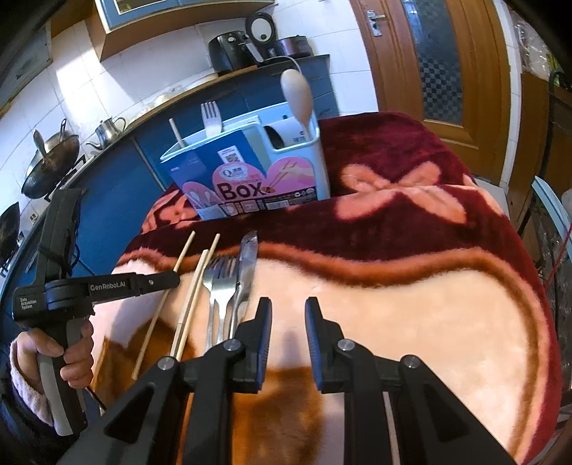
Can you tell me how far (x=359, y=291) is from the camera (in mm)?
157

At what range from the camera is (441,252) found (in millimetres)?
150

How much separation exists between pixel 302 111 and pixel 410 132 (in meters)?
0.25

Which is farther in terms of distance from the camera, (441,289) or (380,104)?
(380,104)

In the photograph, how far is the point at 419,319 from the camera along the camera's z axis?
4.92 inches

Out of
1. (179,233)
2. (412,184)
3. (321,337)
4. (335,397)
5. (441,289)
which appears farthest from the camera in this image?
(179,233)

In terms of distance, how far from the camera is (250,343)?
0.08 meters

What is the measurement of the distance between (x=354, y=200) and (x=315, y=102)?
3.881 ft

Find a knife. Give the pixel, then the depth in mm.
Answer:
(247, 265), 207 mm

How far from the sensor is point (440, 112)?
0.86 m

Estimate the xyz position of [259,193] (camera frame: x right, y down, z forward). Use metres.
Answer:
(-0.031, -0.062, 0.243)

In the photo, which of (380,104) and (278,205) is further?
(380,104)

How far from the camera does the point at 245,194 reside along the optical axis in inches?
9.69

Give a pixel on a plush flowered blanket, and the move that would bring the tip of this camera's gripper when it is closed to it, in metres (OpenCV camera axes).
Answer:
[411, 304], offset (0.088, 0.004, 0.006)

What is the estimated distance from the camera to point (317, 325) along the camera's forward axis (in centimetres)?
9.4

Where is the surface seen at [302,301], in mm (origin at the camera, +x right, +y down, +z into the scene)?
(13, 41, 166)

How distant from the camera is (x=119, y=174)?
0.50 meters

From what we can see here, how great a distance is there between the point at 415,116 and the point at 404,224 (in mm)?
1291

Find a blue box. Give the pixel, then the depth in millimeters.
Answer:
(247, 172), 219 millimeters

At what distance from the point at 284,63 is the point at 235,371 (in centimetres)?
122.4
